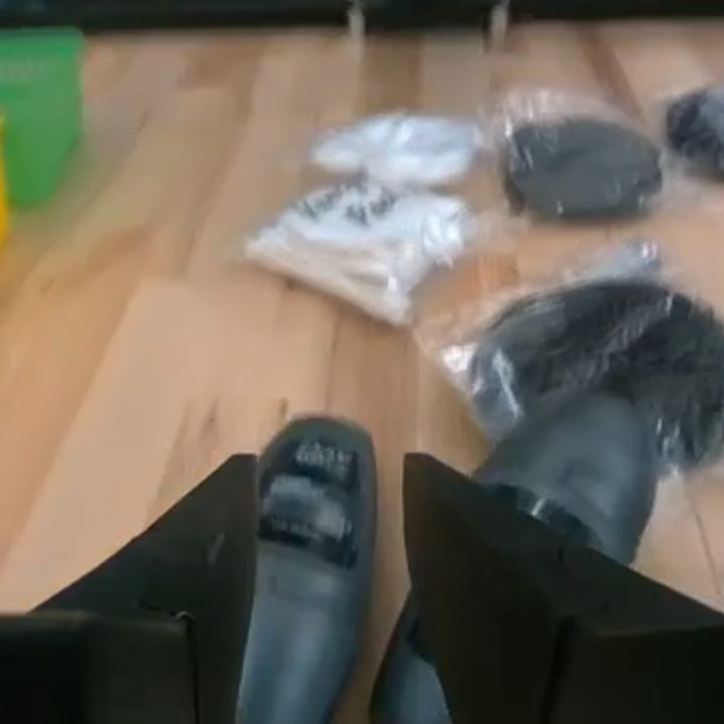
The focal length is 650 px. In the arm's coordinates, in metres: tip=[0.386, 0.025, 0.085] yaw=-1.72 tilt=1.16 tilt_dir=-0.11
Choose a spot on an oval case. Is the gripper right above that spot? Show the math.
Oval case: pixel (312, 527)
Spot straight below the gripper: (347, 644)
Gap right in the picture ≈ -0.007 m
Gap up in the picture ≈ 0.029 m
Picture right, in the arm's axes = (cos(yaw), sin(yaw)) = (cos(-1.72), sin(-1.72)) = (-0.149, -0.989)
Picture up, in the arm's axes = (-sin(yaw), cos(yaw)) = (0.989, -0.149)
Move = gap right × picture right + gap up × picture up = -0.007 × (-0.149, -0.989) + 0.029 × (0.989, -0.149) = (0.030, 0.003) m
New position = tip + move = (0.386, 0.025) + (0.030, 0.003) = (0.416, 0.028) m
Distance to move = √(0.030² + 0.003²) = 0.030 m
Lined up (within 0.02 m)? 0.030 ≥ 0.02, so no
